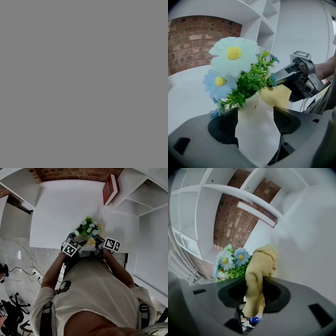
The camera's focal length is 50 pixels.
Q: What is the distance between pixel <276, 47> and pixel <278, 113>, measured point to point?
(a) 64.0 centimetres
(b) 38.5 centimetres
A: a
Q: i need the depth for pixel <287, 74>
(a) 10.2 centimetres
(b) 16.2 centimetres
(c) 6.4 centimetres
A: a
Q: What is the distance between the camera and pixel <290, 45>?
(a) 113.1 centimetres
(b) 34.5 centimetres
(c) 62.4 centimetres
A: b
